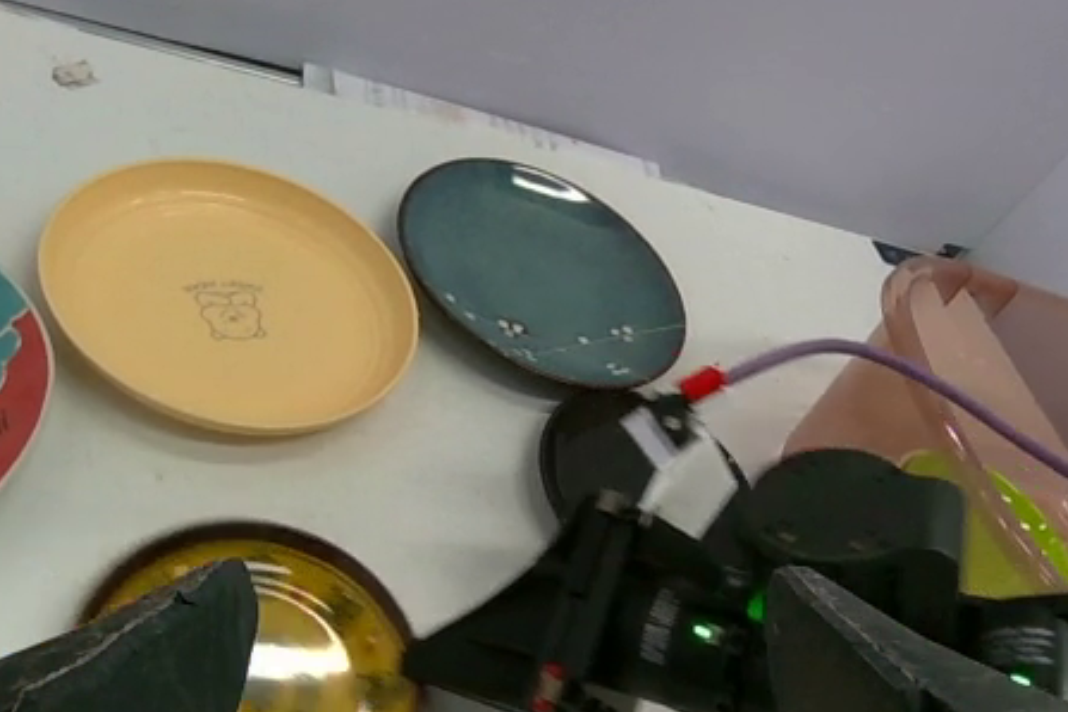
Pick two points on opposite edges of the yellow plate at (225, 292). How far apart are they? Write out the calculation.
Actual size ≈ 19.7 cm
Opposite edges: (57, 211), (395, 380)
Size in the image = √((395 - 57)² + (380 - 211)²) = 378 px
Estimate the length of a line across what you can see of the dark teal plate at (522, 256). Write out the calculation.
Actual size ≈ 21.2 cm
Opposite edges: (411, 185), (673, 360)
Size in the image = √((673 - 411)² + (360 - 185)²) = 315 px
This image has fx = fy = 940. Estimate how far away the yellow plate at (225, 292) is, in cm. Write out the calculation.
Depth = focal length × actual size / size in the image = 940 × 19.7 / 378 = 49.0 cm
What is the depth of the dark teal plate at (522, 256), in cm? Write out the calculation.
Depth = focal length × actual size / size in the image = 940 × 21.2 / 315 = 63.3 cm
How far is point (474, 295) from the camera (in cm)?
61.3
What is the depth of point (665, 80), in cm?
79.0
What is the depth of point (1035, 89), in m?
0.869
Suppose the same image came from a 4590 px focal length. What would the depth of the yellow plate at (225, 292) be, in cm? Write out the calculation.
Depth = focal length × actual size / size in the image = 4590 × 19.7 / 378 = 239.2 cm
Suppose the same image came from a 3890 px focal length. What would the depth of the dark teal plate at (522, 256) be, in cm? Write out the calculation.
Depth = focal length × actual size / size in the image = 3890 × 21.2 / 315 = 261.8 cm
